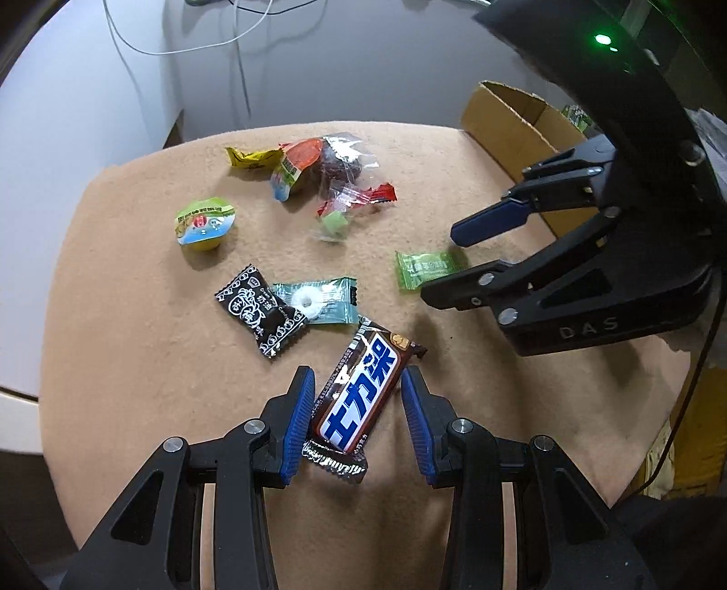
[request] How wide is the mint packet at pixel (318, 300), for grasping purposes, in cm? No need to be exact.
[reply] roughly 2 centimeters
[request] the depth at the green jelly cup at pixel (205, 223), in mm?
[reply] 139 millimeters, roughly.
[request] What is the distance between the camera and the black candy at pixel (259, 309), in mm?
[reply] 136 millimeters from the camera.
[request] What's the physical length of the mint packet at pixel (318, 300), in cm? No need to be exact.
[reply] Somewhere around 4 centimeters.
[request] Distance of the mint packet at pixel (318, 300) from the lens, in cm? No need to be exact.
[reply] Close to 14 centimeters.
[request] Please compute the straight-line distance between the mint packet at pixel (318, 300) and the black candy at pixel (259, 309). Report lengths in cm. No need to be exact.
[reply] They're about 3 centimeters apart.
